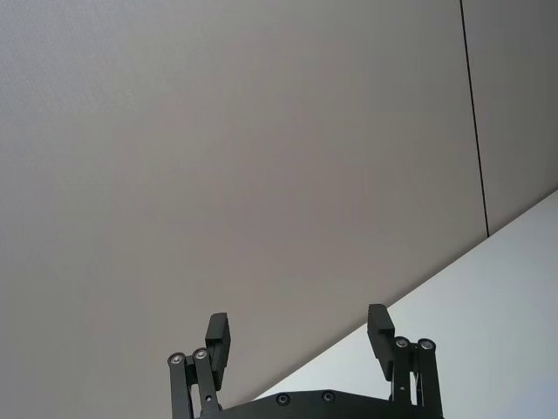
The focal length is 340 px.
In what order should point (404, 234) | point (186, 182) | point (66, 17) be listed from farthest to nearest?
point (404, 234) > point (186, 182) > point (66, 17)

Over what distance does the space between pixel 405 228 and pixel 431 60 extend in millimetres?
231

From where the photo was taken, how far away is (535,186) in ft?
2.204

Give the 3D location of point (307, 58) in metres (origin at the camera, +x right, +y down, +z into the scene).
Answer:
(0.031, -0.160, 0.360)

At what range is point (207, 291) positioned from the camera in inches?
14.09

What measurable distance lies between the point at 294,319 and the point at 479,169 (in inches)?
16.02

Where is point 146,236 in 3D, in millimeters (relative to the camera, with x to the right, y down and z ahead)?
(-122, 24, 316)

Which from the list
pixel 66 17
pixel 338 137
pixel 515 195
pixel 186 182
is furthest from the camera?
pixel 515 195

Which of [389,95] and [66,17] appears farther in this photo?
[389,95]

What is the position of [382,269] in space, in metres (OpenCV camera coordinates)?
(0.148, 0.083, 0.488)

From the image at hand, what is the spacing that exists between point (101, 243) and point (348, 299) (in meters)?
0.313

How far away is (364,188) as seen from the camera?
44.1cm

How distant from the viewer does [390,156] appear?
0.453m

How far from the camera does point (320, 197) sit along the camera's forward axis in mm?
407

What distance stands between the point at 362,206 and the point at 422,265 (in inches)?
6.79

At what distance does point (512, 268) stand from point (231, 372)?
1.228 feet

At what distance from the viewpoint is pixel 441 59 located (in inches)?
18.42

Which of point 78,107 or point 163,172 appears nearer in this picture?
point 78,107

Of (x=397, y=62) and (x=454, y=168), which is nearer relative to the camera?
(x=397, y=62)

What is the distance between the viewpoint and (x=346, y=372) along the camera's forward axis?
0.355 metres

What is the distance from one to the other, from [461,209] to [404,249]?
0.145 m

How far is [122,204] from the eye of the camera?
300mm

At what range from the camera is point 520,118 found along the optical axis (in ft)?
1.973
